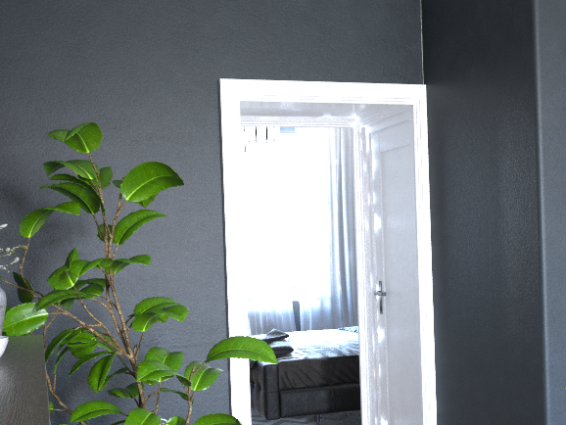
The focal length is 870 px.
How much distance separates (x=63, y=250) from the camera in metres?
4.23

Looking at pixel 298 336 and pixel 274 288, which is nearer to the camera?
pixel 298 336

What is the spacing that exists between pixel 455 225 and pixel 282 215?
4.92 meters

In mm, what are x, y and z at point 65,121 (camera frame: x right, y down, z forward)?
(-1038, -430, 4256)

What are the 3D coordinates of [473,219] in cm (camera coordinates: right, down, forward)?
(94, 4, 423)

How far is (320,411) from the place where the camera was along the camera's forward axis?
635cm

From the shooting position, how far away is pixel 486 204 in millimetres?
4109

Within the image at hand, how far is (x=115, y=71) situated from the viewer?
170 inches

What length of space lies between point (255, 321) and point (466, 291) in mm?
4974

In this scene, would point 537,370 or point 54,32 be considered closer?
point 537,370

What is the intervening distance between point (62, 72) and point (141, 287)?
3.59 ft

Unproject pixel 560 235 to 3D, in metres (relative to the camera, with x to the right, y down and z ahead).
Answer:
(1.20, 0.10, 3.68)

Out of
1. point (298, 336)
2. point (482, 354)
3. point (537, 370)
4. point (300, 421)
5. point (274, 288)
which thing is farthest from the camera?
point (274, 288)

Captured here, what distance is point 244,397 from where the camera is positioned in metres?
4.40

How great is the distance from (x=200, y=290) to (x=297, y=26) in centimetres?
146

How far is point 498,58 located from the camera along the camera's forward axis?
3.97m

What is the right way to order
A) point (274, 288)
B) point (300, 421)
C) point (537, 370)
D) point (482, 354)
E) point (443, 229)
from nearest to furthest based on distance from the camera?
point (537, 370) → point (482, 354) → point (443, 229) → point (300, 421) → point (274, 288)

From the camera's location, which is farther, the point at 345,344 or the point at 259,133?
the point at 259,133

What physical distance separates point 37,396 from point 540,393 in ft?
8.43

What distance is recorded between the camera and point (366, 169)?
562 centimetres

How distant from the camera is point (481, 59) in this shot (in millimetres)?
4135

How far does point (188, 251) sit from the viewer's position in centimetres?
439

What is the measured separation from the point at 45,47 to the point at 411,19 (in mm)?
1921
